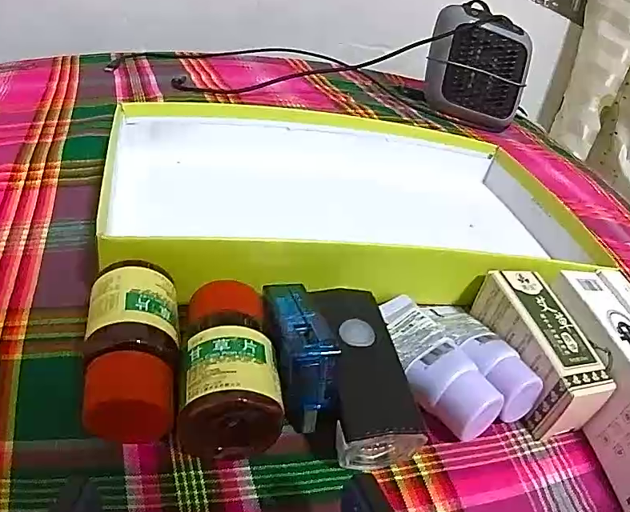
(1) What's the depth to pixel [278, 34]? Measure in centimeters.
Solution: 71.6
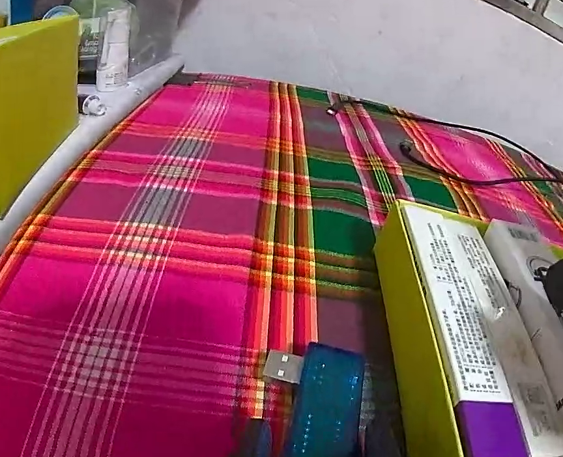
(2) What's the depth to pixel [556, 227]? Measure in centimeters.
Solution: 31.5
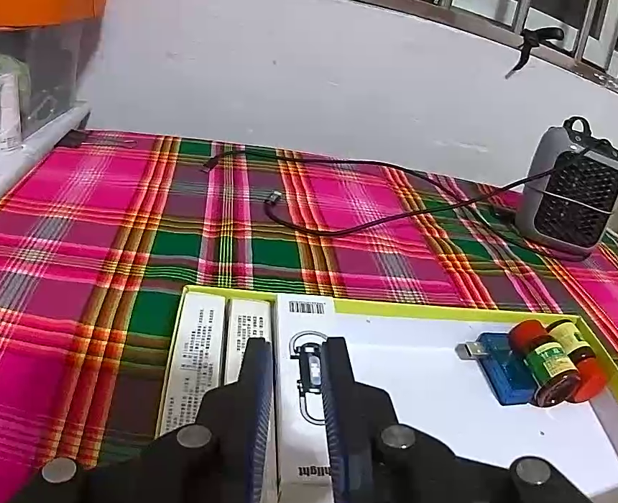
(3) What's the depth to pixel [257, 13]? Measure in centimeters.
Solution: 55.6
